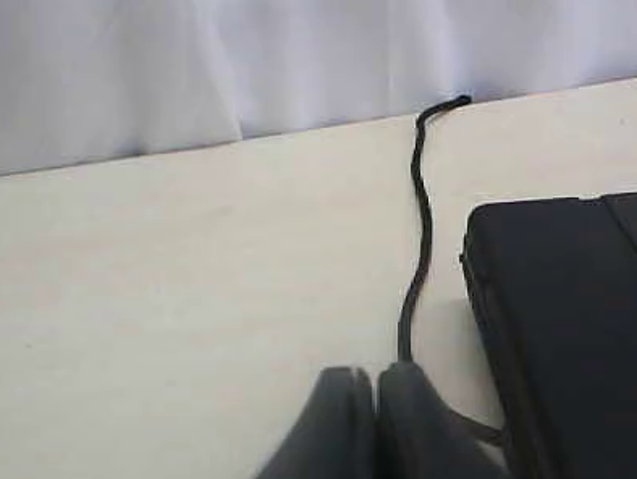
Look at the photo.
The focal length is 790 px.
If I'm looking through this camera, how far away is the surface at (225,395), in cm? 41.3 centimetres
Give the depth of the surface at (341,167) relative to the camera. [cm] 62.7 centimetres
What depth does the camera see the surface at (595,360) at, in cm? 31.4 centimetres
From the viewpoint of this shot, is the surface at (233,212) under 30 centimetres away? no
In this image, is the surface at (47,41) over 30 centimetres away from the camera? yes
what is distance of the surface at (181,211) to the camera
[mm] 589 millimetres
